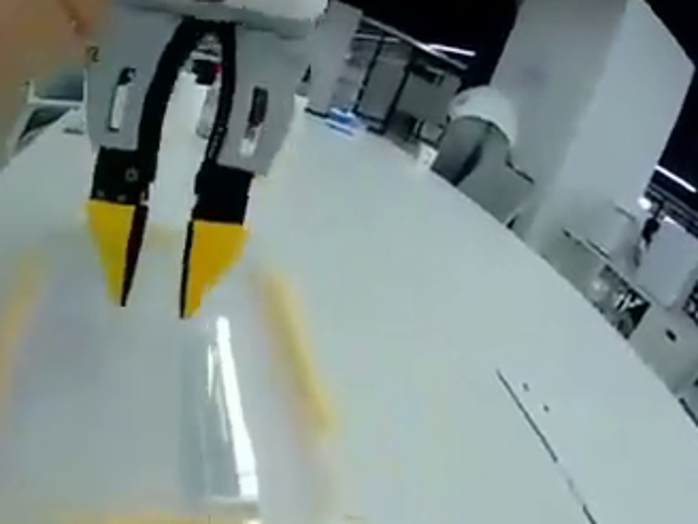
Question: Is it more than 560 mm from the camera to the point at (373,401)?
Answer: No.

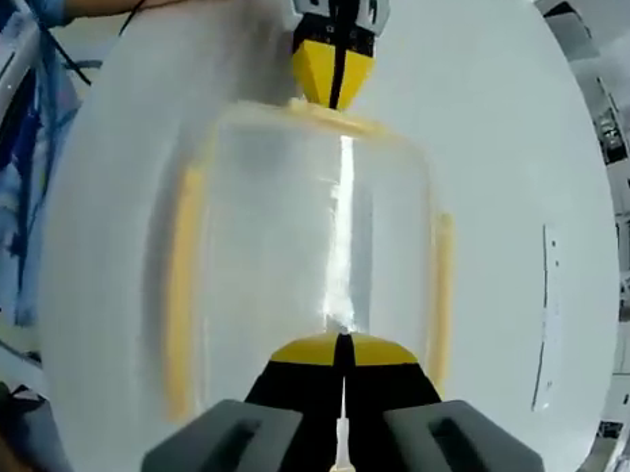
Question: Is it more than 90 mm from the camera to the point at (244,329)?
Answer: Yes.

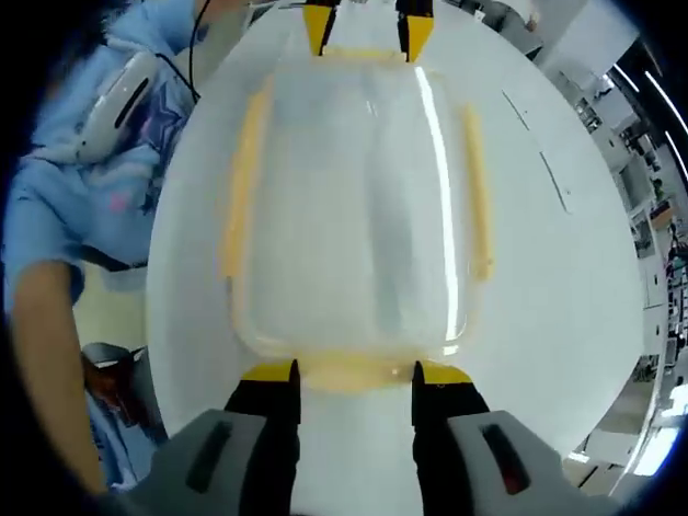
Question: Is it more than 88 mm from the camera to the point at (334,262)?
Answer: Yes.

